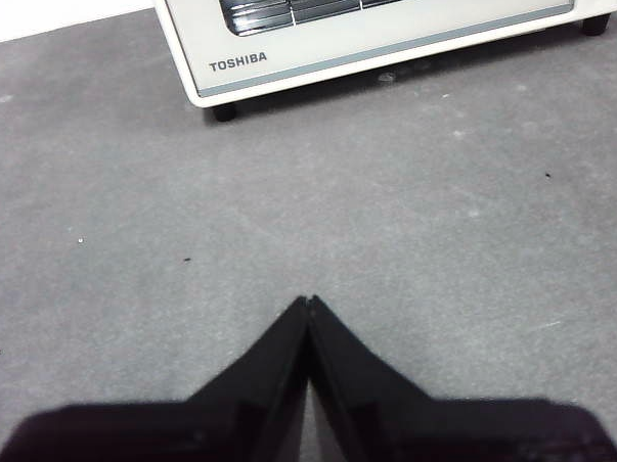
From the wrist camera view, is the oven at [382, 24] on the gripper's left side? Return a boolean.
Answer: False
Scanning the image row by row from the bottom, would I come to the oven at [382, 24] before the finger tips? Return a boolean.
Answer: False.
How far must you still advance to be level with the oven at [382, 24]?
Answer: Close to 27 cm.
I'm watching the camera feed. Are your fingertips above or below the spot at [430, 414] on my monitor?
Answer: The fingertips appear above the spot at [430, 414] in the camera image.
